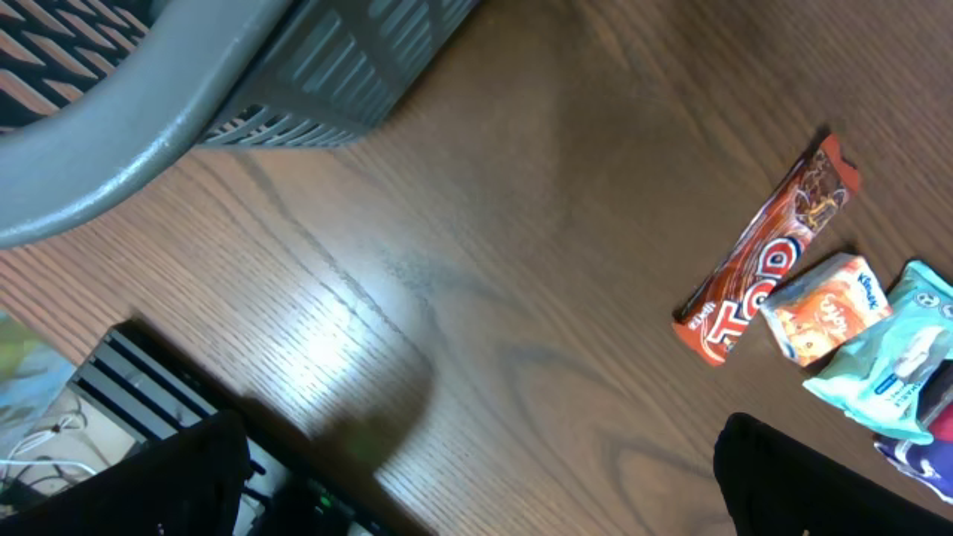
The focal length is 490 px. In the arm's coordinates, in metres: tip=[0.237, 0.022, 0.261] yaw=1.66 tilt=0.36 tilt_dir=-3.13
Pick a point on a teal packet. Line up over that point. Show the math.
Teal packet: at (885, 364)
Spot straight below the gripper: (469, 278)
Error right in the picture ≈ 0.290 m
Error up in the picture ≈ -0.053 m
Picture right, in the arm's axes = (cos(yaw), sin(yaw)) = (cos(1.66), sin(1.66)) = (-0.089, 0.996)
Picture up, in the arm's axes = (-sin(yaw), cos(yaw)) = (-0.996, -0.089)
Move = error right × picture right + error up × picture up = 0.290 × (-0.089, 0.996) + (-0.053) × (-0.996, -0.089) = (0.027, 0.294) m
Goal = tip + move = (0.237, 0.022) + (0.027, 0.294) = (0.264, 0.316) m
Length of the move = √(0.027² + 0.294²) = 0.295 m
Lined up already (within 0.02 m)? 0.295 ≥ 0.02, so no
